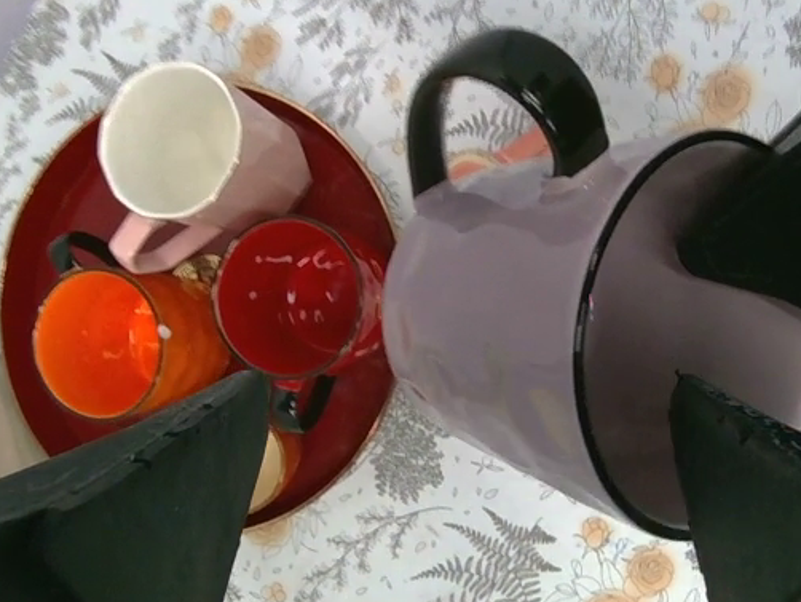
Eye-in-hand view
If I tell a helper to swap the orange mug at (130, 347) with the black handle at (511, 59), in which direction would they carry the orange mug at (130, 347) across the image, right or left?
Answer: right
If you cut the photo vertically between the orange mug at (130, 347) and the mauve mug at (548, 315), would the mauve mug at (548, 315) be on the left-hand piece?
Answer: no
To keep clear of the pink mug at (205, 168), which way should the gripper head, right or left, from the camera's view?
Answer: right
Which way should I push the pink mug at (205, 168) to get it farther from the black handle: left or right, from the camera's view?
Answer: left
Turning the image 90 degrees counterclockwise, in which half would the mauve mug at (548, 315) land, top or bottom?
Answer: top
In pixel coordinates where y counts downward from the top row, which of the pink mug at (205, 168) or the orange mug at (130, 347) has the smaller y value?
Answer: the pink mug
